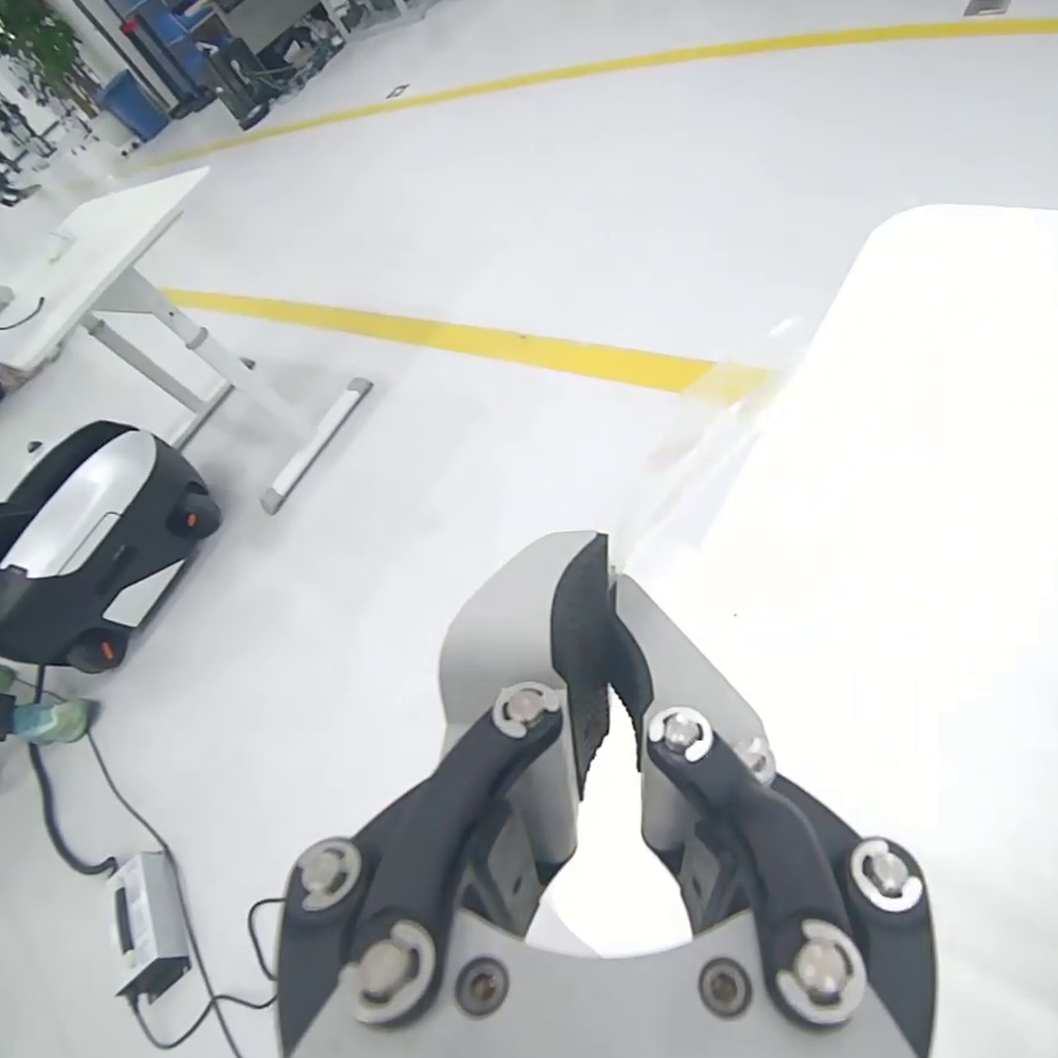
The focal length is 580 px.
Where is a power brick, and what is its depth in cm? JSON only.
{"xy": [146, 924], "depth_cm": 104.2}
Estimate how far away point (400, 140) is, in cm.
252.0
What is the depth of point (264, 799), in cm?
116.1
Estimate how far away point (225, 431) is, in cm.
186.8
